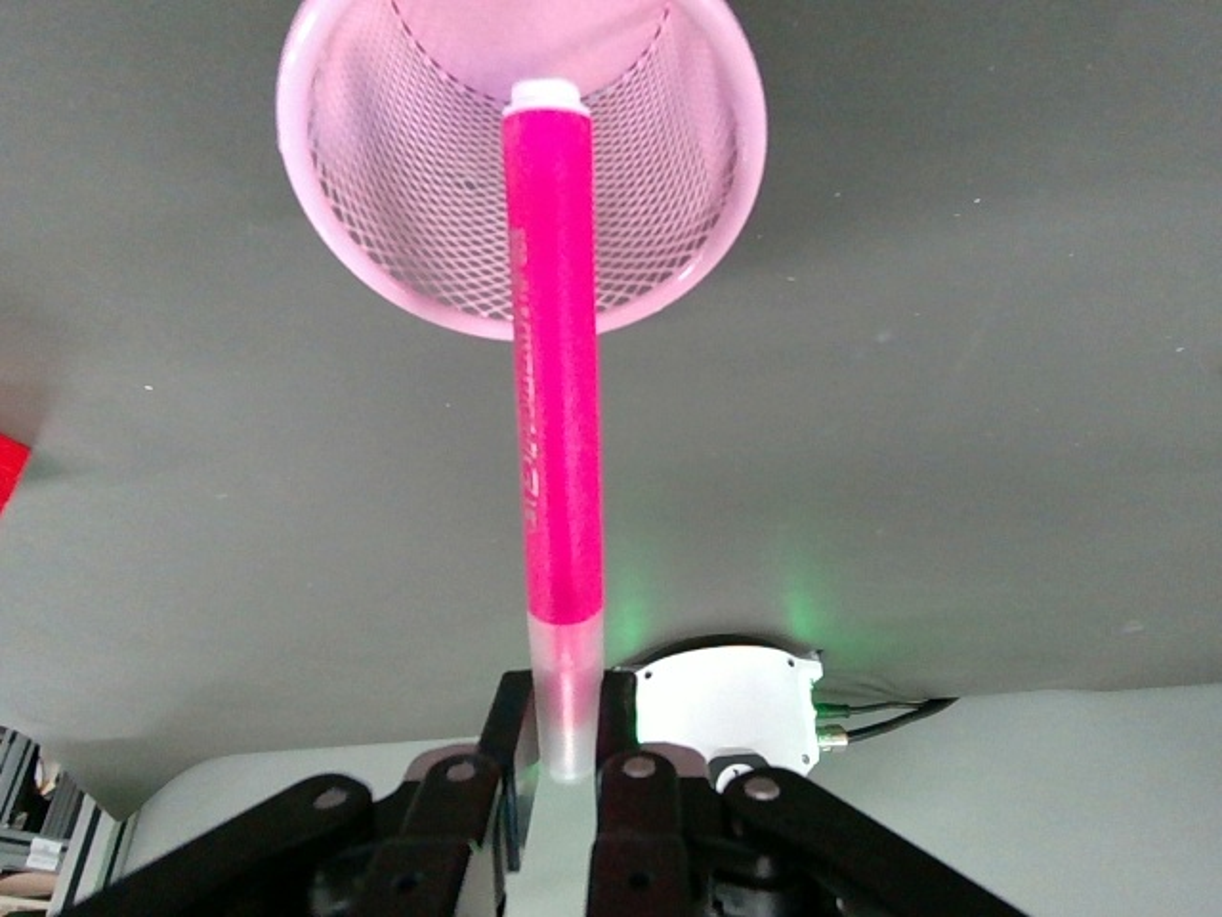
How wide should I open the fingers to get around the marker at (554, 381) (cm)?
1.4 centimetres
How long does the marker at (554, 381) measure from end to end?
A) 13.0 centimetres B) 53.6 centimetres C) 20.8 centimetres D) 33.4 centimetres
A
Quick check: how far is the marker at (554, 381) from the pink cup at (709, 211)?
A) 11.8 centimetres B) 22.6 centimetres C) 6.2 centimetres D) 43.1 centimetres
C
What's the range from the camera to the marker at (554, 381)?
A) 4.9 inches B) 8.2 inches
A
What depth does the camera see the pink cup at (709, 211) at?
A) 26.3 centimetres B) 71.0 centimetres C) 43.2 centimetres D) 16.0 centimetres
D
